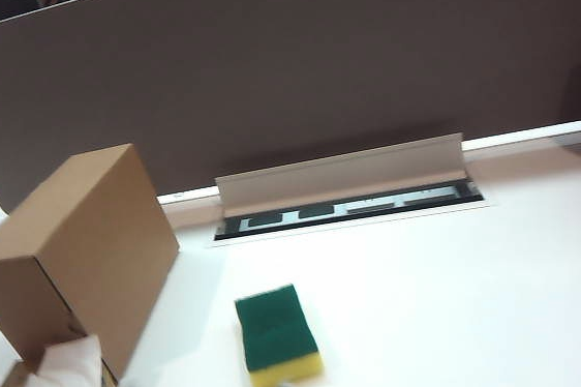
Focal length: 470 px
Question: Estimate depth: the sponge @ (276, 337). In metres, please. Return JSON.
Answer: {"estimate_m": 0.46}

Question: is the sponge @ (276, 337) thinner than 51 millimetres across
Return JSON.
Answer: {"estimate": false}

